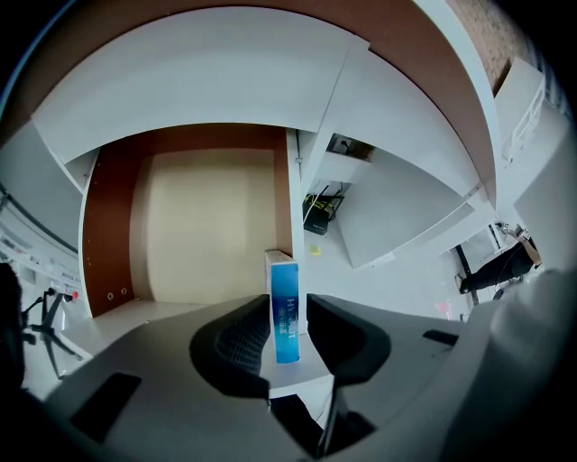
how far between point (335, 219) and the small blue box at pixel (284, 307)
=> Approximately 102.7 cm
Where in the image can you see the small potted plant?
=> I'd need a view that shows the small potted plant, and this one doesn't.
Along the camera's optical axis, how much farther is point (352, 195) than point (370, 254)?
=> Approximately 14.0 cm
